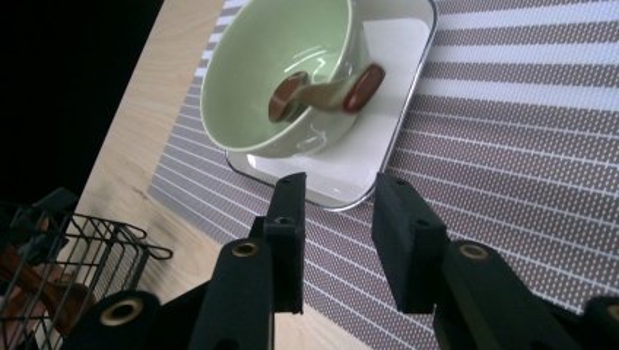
<question>I want to know how far pixel (581, 121) is from the camera.
1) 0.145 m 2) 0.298 m 3) 0.070 m</question>
<answer>1) 0.145 m</answer>
<question>Is it pixel (397, 212) or pixel (470, 69) that's closer to the camera?
1) pixel (397, 212) 2) pixel (470, 69)</question>
<answer>1) pixel (397, 212)</answer>
<question>How far does the camera sit from pixel (316, 219)?
1) 0.129 m 2) 0.219 m</question>
<answer>2) 0.219 m</answer>
<question>Judge whether pixel (336, 236) lies more than 0.09 m away from the camera.
1) No 2) Yes</question>
<answer>2) Yes</answer>
<question>Compute the depth difference, pixel (105, 143) minus pixel (352, 86).
1) 0.683 m 2) 0.358 m 3) 0.188 m</question>
<answer>2) 0.358 m</answer>
<question>Please compute the straight-line distance between pixel (470, 69) and pixel (581, 121).
1) 0.061 m 2) 0.033 m 3) 0.010 m 4) 0.018 m</question>
<answer>1) 0.061 m</answer>
<question>distance pixel (352, 86) and pixel (316, 219)
1) 0.197 m 2) 0.376 m 3) 0.054 m 4) 0.103 m</question>
<answer>4) 0.103 m</answer>
